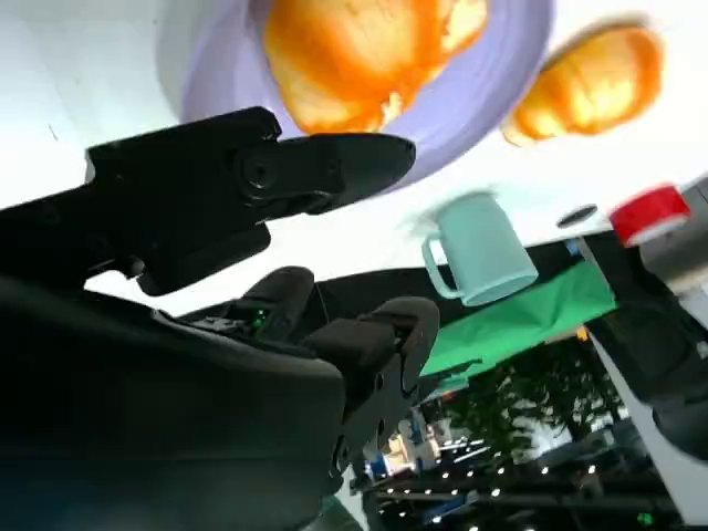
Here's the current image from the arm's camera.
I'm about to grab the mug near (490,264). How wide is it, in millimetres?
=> About 96 millimetres.
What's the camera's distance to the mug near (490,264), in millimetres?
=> About 422 millimetres from the camera.
